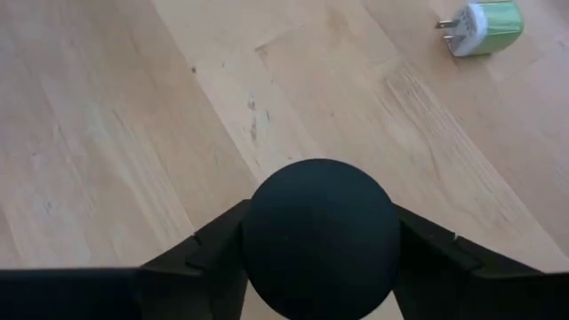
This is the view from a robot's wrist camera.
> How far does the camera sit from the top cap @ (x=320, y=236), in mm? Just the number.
77
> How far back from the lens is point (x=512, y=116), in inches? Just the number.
8.0
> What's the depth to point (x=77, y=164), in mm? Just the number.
181
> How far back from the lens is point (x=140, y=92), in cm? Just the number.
19.6
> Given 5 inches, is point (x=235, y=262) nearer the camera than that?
yes
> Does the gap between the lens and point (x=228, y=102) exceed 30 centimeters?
no
